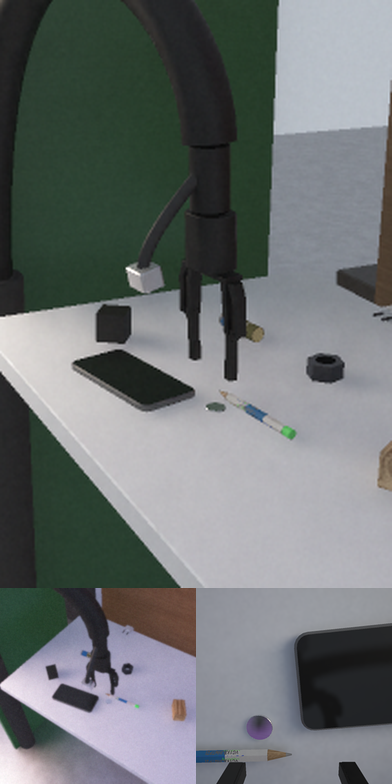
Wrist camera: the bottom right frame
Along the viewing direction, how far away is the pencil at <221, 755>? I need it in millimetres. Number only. 149
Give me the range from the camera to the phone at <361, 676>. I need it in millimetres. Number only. 134
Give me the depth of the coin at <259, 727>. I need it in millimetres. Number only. 151
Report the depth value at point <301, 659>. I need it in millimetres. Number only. 132
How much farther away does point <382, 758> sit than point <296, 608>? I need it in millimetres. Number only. 26
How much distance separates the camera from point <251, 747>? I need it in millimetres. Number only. 157
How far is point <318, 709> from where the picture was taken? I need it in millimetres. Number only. 140
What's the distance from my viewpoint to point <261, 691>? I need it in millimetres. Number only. 146
